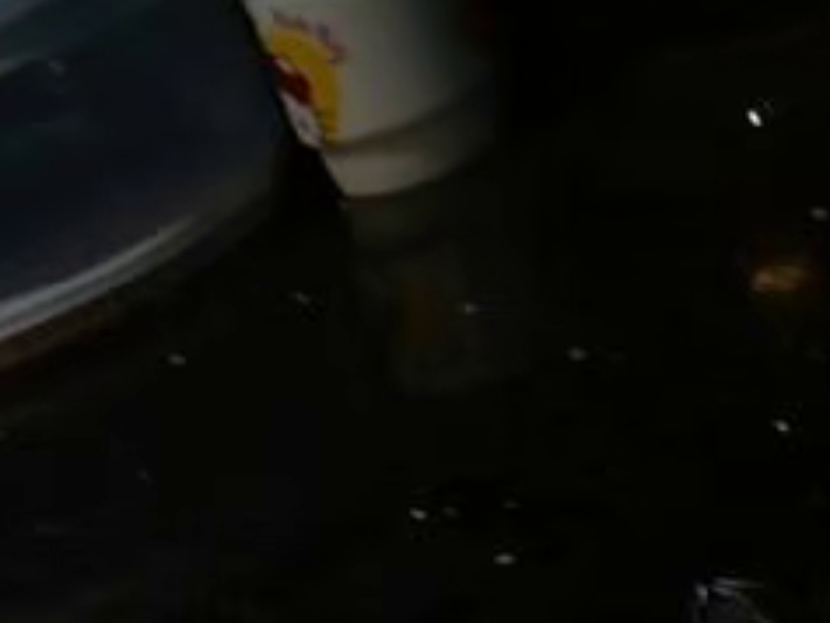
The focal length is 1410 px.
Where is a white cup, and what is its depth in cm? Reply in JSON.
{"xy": [365, 29], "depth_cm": 50.0}
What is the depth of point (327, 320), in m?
0.440
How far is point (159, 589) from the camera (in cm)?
32.2
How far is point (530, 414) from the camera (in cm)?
33.0
